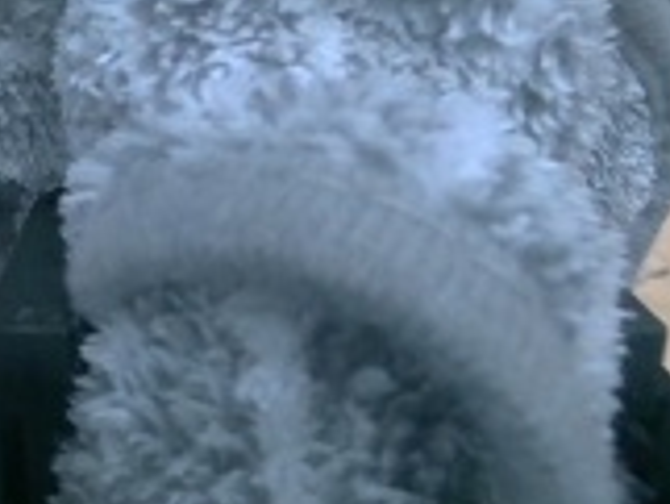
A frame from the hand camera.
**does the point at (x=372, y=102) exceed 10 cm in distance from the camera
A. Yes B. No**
B

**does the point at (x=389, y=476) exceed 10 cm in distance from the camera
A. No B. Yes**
A

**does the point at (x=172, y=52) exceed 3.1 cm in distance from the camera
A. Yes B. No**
A

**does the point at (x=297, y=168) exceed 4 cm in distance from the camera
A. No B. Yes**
B

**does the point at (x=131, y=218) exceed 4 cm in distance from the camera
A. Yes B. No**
A

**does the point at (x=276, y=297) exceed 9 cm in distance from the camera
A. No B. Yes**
A

